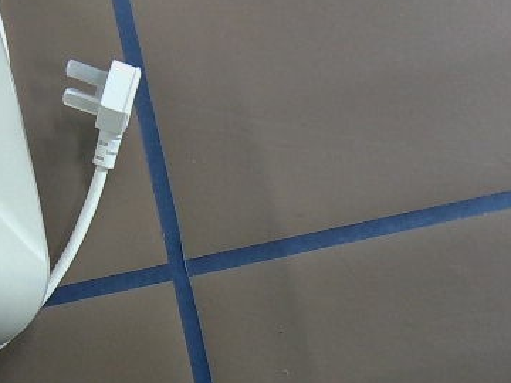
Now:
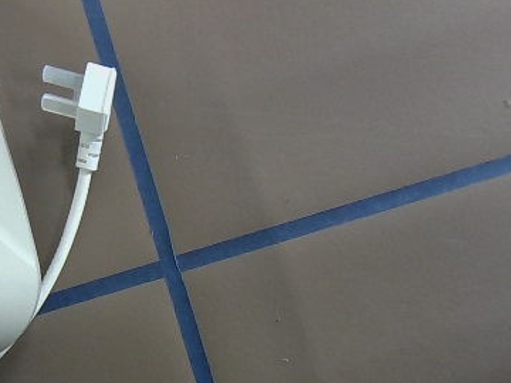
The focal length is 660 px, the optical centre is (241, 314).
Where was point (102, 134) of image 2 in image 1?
[122, 133]
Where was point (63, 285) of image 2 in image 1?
[71, 280]
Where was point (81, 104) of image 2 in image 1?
[103, 101]
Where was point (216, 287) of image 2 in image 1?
[223, 294]
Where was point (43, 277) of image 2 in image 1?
[51, 270]
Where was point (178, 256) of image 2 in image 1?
[187, 260]
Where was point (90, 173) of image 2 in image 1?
[106, 171]
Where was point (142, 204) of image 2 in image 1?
[156, 206]
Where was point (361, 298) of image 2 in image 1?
[365, 317]
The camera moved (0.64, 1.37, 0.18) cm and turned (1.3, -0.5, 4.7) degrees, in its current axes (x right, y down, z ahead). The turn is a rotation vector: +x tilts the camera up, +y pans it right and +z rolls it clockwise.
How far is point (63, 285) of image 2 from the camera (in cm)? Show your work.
Same point in image 1: (71, 280)
Lens distortion: small
Corrected for the turn = (71, 280) rotated by (-1.3, 0.5, -4.7) degrees = (76, 309)
Shift in y = 309 - 285 = 24 px
Pixels from centre = 309 - 314 = -5 px
Depth = (focal length * move down - pixels from centre * move ahead) / shift = (660 * 1.37 - (-5) * 0.18) / 24 = (904.2 - (-0.9)) / 24 = 905.1 / 24 = 37.7 cm
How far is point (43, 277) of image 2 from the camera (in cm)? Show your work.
Same point in image 1: (51, 270)
Lens distortion: small
Corrected for the turn = (51, 270) rotated by (-1.3, 0.5, -4.7) degrees = (55, 301)
Shift in y = 301 - 277 = 24 px
Pixels from centre = 301 - 314 = -13 px
Depth = (focal length * move down - pixels from centre * move ahead) / shift = (660 * 1.37 - (-13) * 0.18) / 24 = (904.2 - (-2.34)) / 24 = 906.54 / 24 = 37.8 cm
